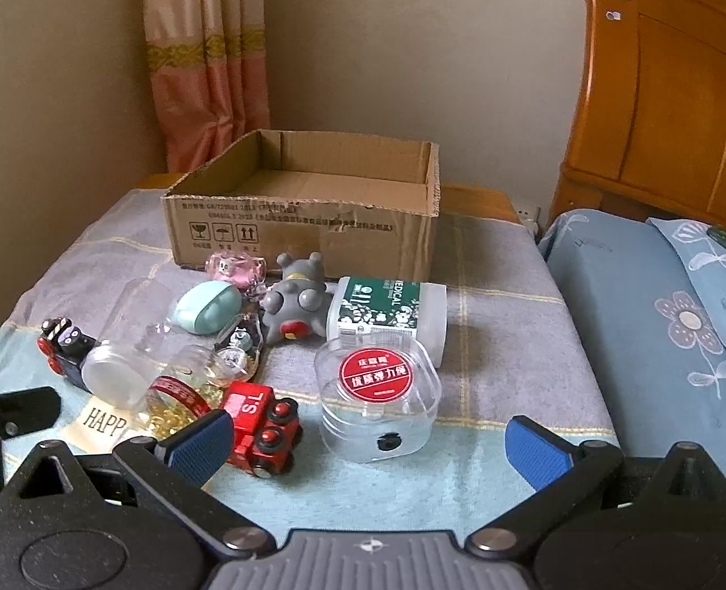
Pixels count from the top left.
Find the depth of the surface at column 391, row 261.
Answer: 14.5 in
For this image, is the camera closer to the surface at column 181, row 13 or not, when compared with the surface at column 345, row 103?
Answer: yes
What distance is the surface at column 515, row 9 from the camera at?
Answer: 30.4 in
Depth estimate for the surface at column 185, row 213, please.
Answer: 14.2 in
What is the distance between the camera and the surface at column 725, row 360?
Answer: 18.0 in
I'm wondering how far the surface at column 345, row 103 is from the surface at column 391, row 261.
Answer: 31.0 in
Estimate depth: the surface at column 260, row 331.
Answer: 12.8 in
